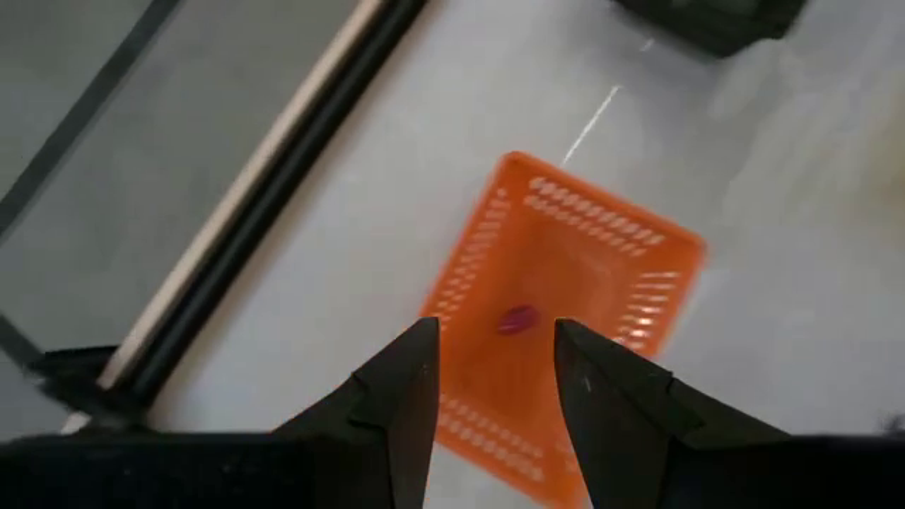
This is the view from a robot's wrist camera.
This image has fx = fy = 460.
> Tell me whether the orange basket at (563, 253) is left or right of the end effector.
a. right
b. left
a. right
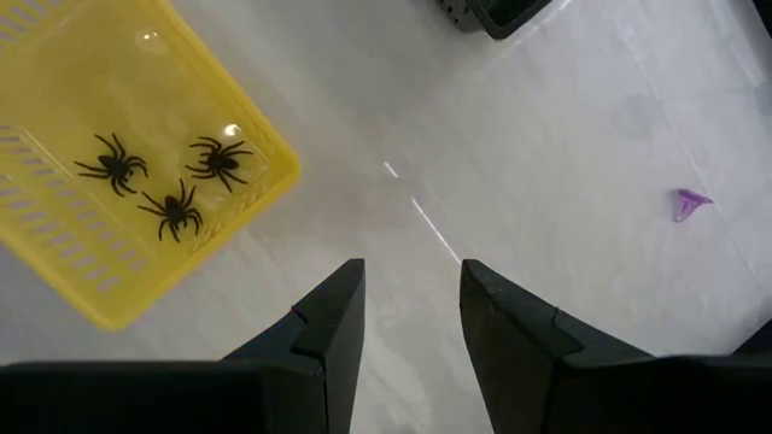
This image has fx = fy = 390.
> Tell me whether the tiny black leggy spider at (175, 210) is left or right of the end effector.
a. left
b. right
a. left
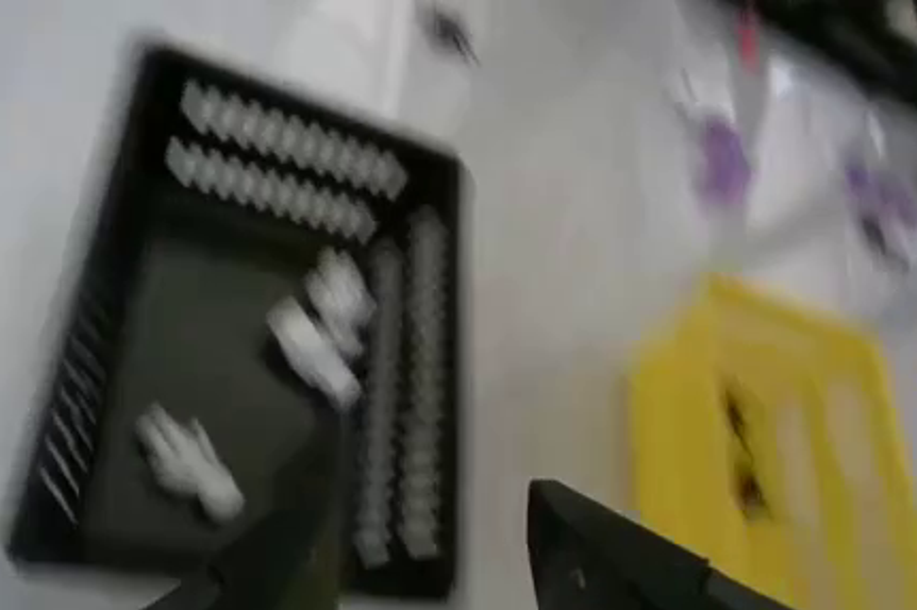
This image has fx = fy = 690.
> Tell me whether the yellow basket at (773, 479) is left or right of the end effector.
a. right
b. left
a. right
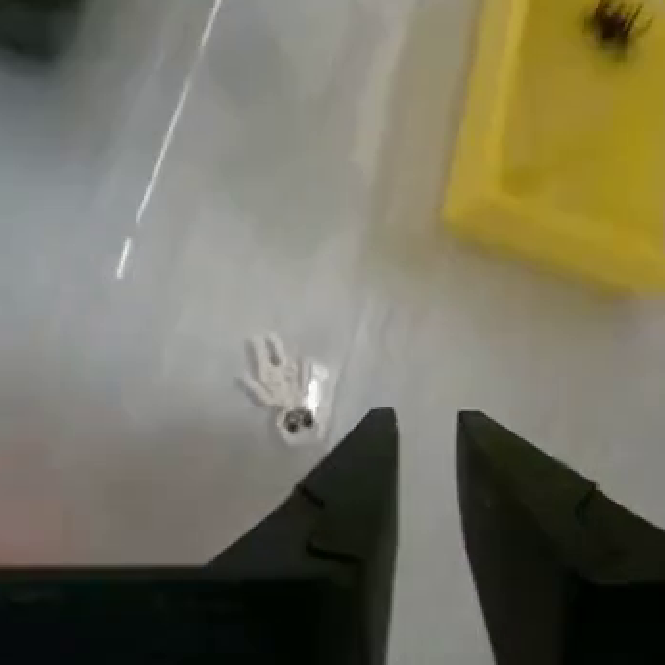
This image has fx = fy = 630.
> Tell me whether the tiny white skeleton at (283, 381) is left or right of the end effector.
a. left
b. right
a. left
